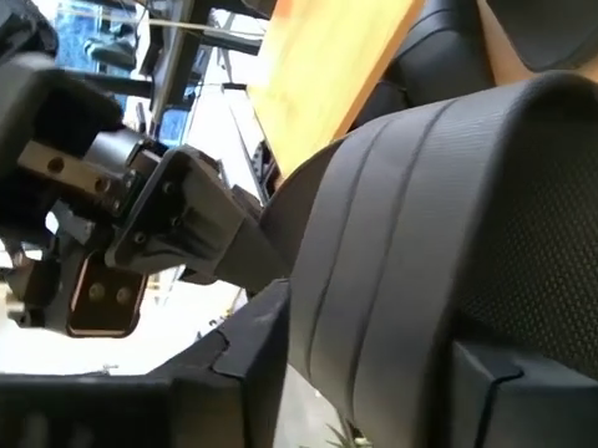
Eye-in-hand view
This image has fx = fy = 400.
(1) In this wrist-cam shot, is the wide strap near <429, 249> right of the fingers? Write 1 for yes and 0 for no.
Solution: 1
